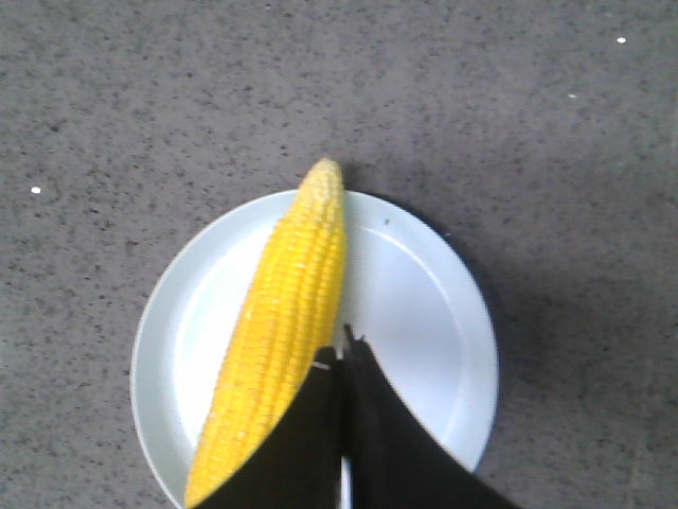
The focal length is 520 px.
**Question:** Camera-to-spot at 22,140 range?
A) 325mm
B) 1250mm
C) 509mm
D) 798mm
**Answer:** A

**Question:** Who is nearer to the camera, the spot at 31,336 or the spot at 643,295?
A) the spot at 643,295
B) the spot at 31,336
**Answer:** A

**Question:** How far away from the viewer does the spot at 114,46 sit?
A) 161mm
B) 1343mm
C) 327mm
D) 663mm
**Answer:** C

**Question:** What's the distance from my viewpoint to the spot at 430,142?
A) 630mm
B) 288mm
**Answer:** B

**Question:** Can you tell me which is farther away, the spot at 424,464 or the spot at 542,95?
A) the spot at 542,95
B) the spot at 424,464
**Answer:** A

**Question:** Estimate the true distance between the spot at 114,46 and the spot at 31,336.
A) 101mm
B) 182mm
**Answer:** B

